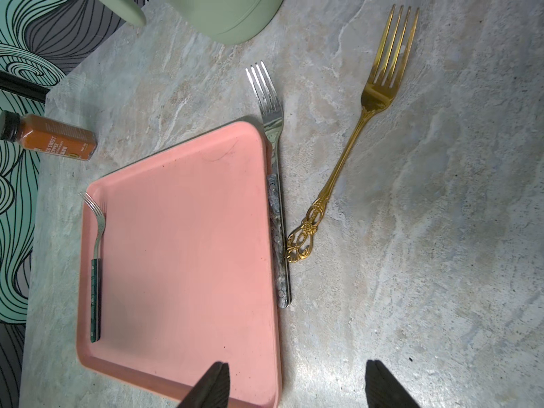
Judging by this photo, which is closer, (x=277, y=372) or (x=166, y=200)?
(x=277, y=372)

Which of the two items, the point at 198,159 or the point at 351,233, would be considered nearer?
the point at 351,233

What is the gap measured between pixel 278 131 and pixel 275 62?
0.221 ft

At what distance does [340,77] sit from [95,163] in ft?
1.503

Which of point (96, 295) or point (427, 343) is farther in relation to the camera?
point (96, 295)

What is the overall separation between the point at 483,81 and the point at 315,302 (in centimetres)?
19.9

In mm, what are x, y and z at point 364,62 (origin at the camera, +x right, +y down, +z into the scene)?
(76, -108, 178)

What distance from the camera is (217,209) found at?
259mm

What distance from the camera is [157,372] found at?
0.328 m

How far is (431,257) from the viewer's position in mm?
155

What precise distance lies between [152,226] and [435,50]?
34.9 centimetres

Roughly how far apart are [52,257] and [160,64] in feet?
1.493

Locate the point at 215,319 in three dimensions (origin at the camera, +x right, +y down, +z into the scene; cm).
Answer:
(-6.3, 12.1, 26.7)

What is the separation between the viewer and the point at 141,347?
35.2cm

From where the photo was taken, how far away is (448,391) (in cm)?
15.2

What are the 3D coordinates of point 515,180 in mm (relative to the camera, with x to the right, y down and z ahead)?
(154, -14, 130)

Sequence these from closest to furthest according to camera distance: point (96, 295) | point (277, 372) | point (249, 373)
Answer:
1. point (277, 372)
2. point (249, 373)
3. point (96, 295)

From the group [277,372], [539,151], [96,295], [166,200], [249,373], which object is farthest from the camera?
[96,295]

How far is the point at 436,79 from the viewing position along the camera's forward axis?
0.150 m

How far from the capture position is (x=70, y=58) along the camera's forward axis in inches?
21.35

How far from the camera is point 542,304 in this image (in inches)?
4.92

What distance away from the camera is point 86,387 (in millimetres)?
428

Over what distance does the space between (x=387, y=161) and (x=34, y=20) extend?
0.675 metres
